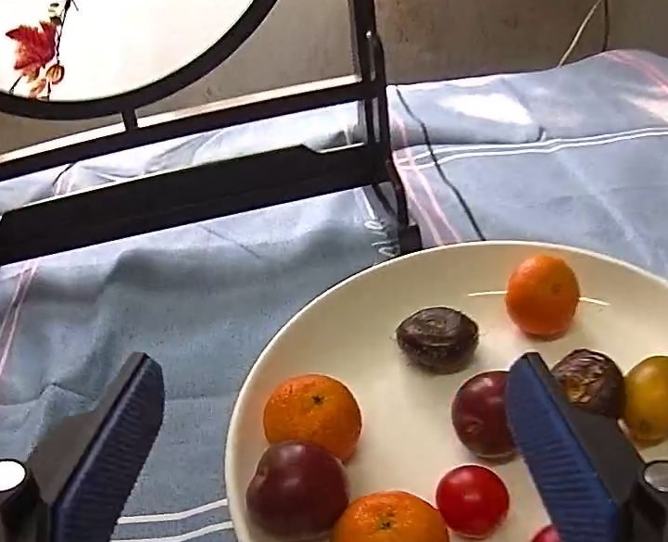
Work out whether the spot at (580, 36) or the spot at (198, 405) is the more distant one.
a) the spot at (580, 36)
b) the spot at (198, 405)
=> a
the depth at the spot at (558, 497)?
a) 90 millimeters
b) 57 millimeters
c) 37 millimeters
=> a
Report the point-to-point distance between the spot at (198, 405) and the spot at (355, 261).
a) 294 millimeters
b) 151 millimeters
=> b
